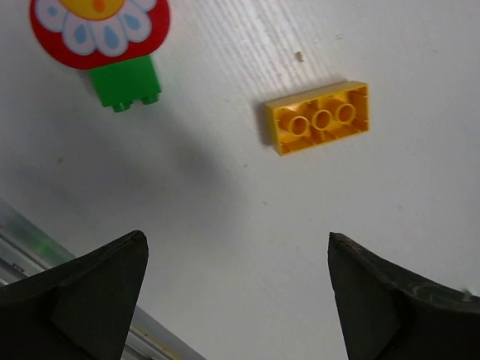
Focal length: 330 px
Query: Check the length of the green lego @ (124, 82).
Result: approximately 3.1 cm
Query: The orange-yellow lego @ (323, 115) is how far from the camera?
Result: approximately 21.3 cm
